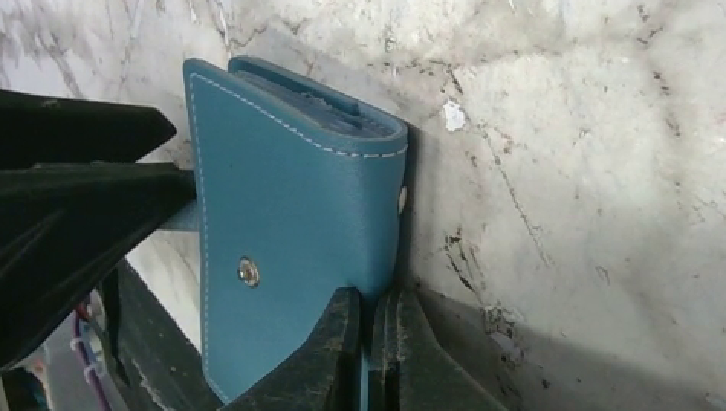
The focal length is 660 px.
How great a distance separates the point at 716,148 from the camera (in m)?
0.085

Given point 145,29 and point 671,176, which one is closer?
point 671,176

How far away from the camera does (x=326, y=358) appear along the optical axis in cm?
10.0

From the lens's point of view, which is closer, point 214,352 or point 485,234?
point 485,234

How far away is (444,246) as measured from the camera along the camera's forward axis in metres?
0.137

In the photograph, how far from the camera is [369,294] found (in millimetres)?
140

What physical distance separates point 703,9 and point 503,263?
0.187 ft

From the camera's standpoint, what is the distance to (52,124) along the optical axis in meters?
0.218

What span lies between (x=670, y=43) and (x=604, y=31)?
0.035 feet

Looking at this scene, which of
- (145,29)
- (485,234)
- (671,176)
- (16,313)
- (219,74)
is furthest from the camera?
(145,29)

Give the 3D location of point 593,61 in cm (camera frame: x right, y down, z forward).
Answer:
(3.5, -2.2, 9.8)

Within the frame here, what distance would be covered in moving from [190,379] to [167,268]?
2.19 inches

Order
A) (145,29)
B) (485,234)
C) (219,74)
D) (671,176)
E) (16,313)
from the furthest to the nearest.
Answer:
(145,29) → (16,313) → (219,74) → (485,234) → (671,176)

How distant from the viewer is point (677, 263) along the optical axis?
0.304ft

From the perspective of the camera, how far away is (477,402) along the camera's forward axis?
3.23 inches

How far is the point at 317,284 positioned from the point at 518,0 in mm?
77

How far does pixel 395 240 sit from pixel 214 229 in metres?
0.065

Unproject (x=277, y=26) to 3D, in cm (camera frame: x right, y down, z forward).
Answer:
(-2.2, -4.6, 17.5)

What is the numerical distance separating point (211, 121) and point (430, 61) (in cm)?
6.4

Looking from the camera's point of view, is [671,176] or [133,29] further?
[133,29]

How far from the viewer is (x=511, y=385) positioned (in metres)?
0.129

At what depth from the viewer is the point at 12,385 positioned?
7.797 ft

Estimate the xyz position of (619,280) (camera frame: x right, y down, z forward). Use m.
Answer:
(0.041, 0.012, 0.102)
